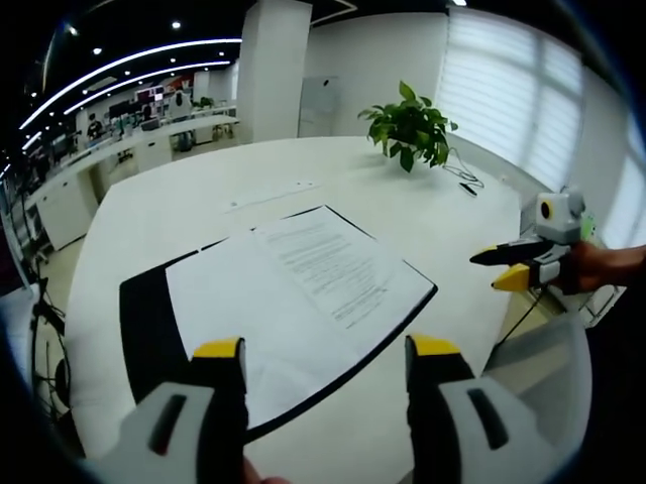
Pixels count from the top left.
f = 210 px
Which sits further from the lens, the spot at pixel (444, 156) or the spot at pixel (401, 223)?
the spot at pixel (444, 156)
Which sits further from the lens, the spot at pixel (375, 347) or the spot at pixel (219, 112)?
the spot at pixel (219, 112)
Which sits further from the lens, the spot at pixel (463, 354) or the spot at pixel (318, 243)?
the spot at pixel (318, 243)
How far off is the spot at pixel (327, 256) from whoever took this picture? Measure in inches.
14.3 inches
